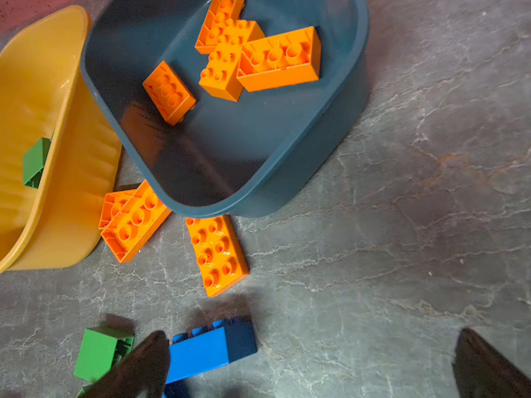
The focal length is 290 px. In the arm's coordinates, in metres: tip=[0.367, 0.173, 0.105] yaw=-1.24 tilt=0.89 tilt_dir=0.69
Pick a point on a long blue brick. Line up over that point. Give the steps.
Long blue brick: pixel (211, 346)
Where the gripper would land: (365, 325)
Gap right in the image ≈ -0.085 m
Gap up in the image ≈ -0.010 m
Image right, in the arm's axes = (cos(yaw), sin(yaw)) = (cos(-1.24), sin(-1.24)) = (0.325, -0.946)
Image up, in the arm's axes = (-sin(yaw), cos(yaw)) = (0.946, 0.325)
Move = gap right · image right + gap up · image up = -0.085 · (0.325, -0.946) + (-0.010) · (0.946, 0.325) = (-0.037, 0.077) m
Target = tip + move = (0.367, 0.173) + (-0.037, 0.077) = (0.330, 0.250) m
Length of the move = √((-0.037)² + 0.077²) = 0.085 m
Lined up before moving (within 0.02 m)? 0.085 ≥ 0.02, so no
